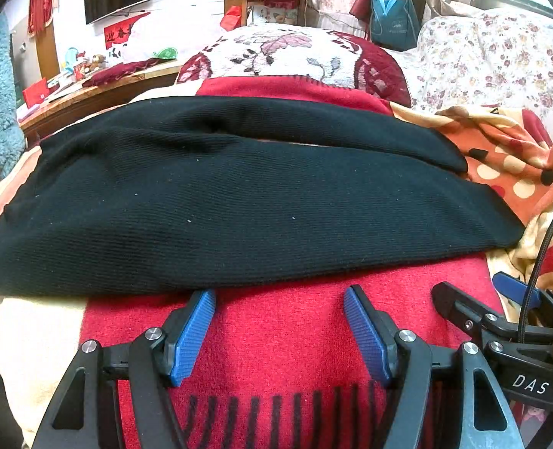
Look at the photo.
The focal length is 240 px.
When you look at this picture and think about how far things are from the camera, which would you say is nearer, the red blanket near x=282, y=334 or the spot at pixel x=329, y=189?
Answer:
The red blanket near x=282, y=334.
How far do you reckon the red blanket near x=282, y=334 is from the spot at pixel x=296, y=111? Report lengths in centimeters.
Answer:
The distance is about 19.4 cm.
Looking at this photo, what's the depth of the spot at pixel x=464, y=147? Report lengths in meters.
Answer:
About 0.260 m.
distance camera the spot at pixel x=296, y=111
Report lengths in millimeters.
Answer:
Around 209 mm.
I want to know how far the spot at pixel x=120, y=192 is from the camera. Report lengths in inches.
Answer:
5.0 in.
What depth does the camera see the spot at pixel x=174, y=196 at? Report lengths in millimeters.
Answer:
Looks like 128 mm.
